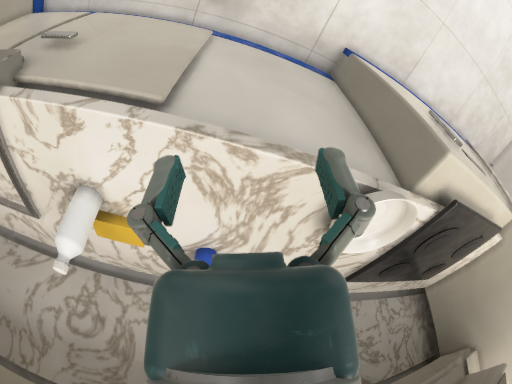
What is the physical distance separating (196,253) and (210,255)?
41 millimetres

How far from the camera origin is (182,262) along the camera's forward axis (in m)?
0.08

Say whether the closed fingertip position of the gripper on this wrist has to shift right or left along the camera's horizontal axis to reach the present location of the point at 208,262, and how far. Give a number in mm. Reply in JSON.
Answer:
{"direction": "left", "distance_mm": 121}

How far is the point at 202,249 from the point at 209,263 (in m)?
0.04

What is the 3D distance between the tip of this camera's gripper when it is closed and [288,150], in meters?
0.29

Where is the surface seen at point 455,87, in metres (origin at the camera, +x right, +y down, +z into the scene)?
(1.346, -0.705, 1.054)

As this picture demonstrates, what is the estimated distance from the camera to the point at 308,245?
2.032 ft

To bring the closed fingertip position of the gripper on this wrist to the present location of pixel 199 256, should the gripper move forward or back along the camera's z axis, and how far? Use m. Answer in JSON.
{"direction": "forward", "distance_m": 0.474}

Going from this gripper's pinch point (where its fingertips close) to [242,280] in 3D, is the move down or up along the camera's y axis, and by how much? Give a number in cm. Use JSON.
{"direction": "down", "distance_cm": 3.9}

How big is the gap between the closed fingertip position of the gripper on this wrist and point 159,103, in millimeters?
342

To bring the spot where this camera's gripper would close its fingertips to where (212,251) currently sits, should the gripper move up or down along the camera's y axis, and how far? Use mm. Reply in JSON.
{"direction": "down", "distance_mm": 178}

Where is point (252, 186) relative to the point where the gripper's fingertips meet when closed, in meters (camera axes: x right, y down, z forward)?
(-0.003, 0.006, 0.313)

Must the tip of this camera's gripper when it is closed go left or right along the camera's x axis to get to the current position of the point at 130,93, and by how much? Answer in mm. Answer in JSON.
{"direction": "left", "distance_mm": 223}

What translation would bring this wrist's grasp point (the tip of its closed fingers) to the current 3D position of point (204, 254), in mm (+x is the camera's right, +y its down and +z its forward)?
(-133, 182, 477)

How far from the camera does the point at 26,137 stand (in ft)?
0.98

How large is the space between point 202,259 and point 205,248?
0.03 metres

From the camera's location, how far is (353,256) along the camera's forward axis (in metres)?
0.70

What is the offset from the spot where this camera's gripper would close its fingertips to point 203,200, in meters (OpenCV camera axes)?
(-0.102, 0.033, 0.341)

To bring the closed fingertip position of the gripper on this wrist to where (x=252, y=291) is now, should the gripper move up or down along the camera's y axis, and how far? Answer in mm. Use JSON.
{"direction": "down", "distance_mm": 41}

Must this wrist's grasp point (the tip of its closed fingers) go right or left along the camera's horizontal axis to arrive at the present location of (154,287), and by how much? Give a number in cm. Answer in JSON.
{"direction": "left", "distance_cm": 2.5}
